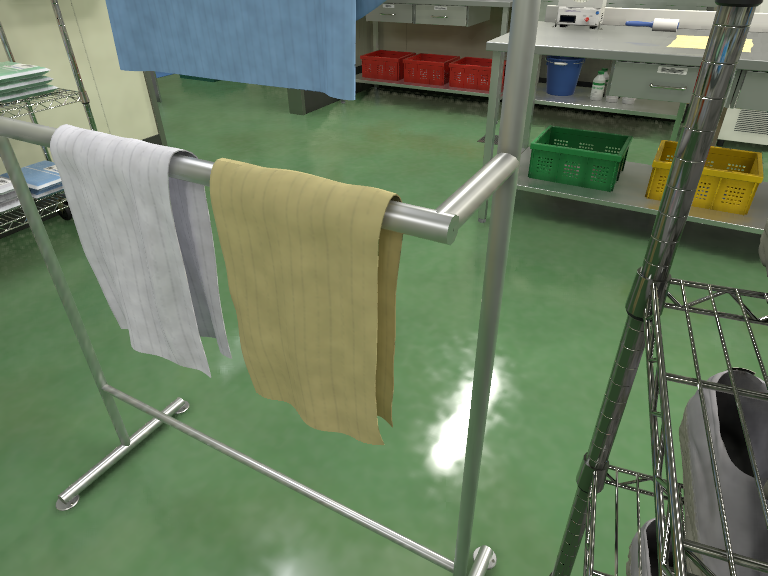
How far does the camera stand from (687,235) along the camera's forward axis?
8.423ft

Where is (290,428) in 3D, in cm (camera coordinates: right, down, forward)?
(-27.8, 41.8, 158.2)

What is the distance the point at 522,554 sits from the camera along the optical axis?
124.8cm

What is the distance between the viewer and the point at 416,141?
3.829 meters

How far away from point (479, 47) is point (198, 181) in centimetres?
463.5

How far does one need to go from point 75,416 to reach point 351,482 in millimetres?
897

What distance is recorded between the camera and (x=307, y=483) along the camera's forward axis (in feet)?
4.659

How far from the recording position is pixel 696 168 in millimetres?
445

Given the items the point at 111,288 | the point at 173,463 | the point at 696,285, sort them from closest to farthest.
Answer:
1. the point at 696,285
2. the point at 111,288
3. the point at 173,463

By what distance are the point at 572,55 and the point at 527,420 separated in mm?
1452

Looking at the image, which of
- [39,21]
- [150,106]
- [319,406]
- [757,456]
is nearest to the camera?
[319,406]

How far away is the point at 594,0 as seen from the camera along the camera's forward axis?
8.004 ft

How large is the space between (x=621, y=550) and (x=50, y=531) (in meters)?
1.386

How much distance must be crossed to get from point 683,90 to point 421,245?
3.957 feet

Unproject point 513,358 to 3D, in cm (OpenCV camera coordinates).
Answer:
(44.7, 24.3, 183.2)

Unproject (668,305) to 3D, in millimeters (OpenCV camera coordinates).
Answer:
(281, 17, 525)

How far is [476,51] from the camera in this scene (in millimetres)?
4623

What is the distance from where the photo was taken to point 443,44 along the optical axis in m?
4.734

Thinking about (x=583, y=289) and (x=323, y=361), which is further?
(x=583, y=289)

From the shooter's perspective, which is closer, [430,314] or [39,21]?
[430,314]

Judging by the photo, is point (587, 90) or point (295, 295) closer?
point (295, 295)

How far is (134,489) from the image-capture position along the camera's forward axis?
4.633 feet

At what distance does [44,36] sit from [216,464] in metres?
2.357
